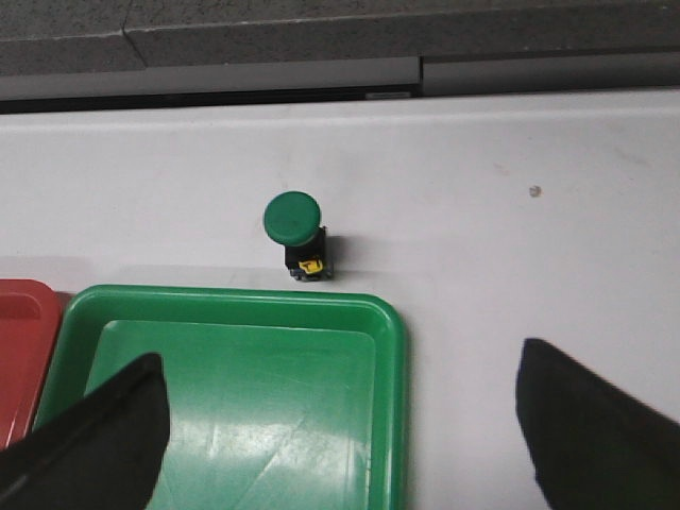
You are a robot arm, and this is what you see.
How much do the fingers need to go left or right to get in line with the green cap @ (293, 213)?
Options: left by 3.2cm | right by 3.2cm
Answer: left by 3.2cm
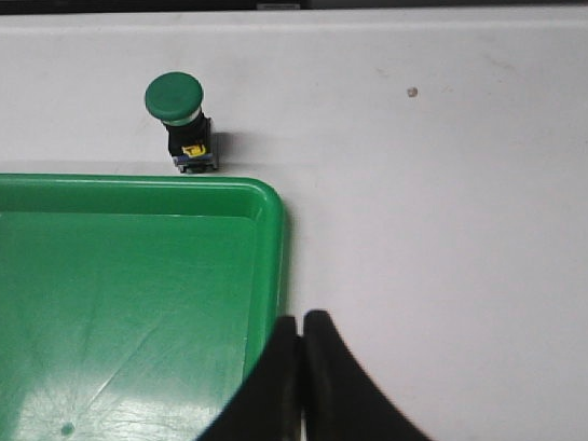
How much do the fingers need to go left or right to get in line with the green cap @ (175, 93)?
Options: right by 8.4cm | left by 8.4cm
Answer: left by 8.4cm
